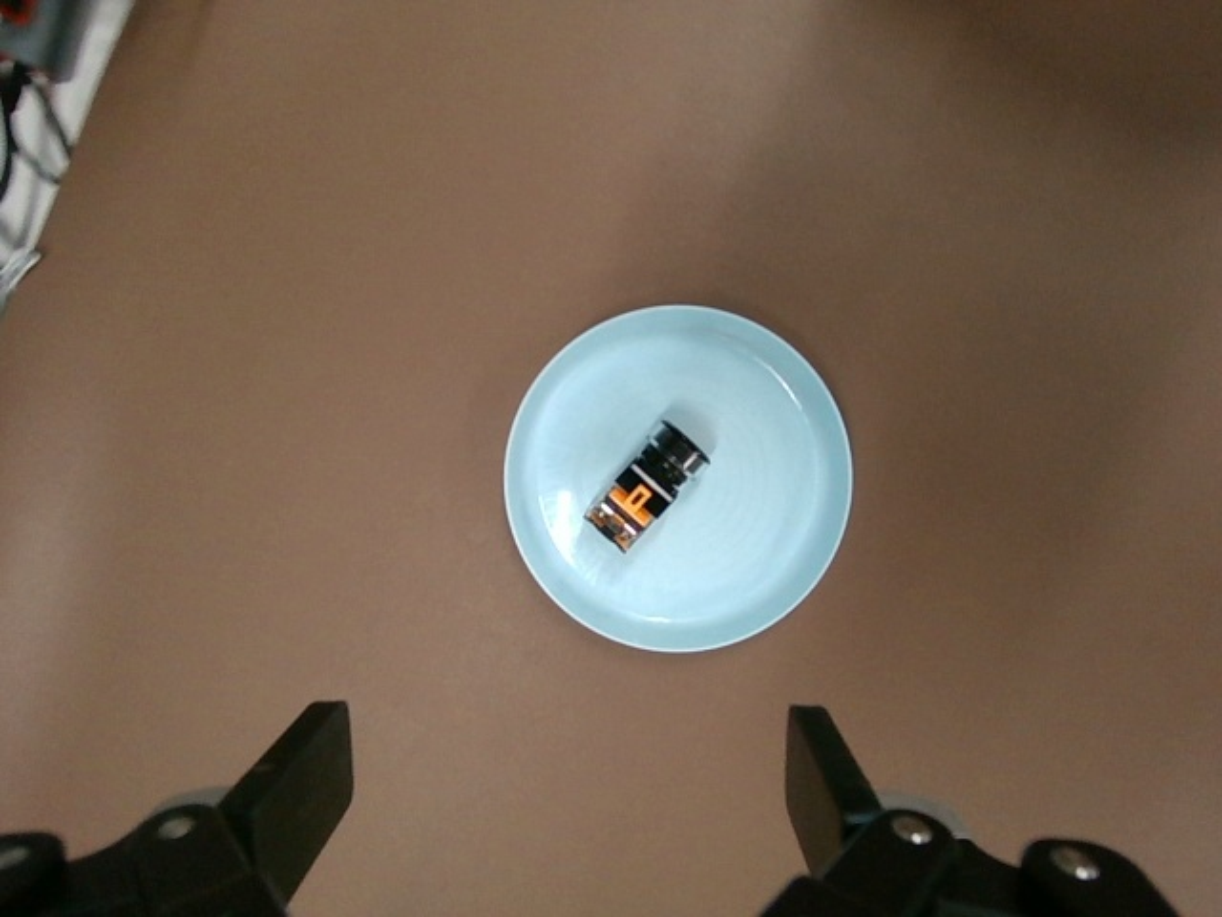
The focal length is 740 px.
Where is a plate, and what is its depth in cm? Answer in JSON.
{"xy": [749, 535], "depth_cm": 40.6}
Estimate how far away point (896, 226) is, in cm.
39.7
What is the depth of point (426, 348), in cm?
40.7
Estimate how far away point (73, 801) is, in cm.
42.9
